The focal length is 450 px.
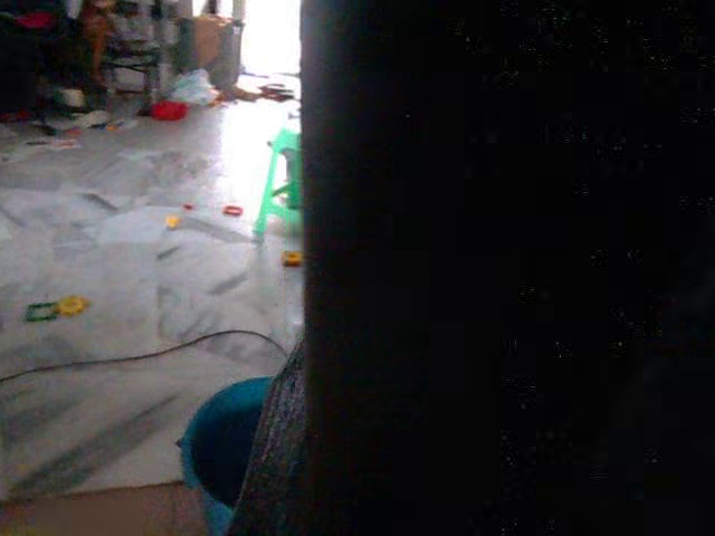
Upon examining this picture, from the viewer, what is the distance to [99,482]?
0.832 metres

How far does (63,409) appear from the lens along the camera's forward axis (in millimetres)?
937

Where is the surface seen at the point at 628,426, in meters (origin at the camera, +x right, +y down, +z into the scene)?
(0.039, 0.023, 0.065)

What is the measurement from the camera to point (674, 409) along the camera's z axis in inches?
2.54

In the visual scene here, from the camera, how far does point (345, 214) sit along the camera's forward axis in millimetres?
54

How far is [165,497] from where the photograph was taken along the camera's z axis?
82.6 centimetres

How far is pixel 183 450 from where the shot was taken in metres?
0.662

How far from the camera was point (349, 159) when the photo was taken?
0.052 meters

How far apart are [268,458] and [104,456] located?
0.989 m

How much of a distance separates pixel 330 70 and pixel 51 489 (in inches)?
40.40

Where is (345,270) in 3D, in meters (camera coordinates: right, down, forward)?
(-0.001, 0.001, 0.056)

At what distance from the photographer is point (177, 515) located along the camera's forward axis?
0.805 metres

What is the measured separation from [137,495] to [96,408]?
0.227 metres

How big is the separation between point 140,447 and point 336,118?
101.4 cm

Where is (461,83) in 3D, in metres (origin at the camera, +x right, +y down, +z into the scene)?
(0.011, -0.020, 0.050)

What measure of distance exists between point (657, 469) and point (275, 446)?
2.18 inches

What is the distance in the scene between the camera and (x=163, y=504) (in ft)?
2.680
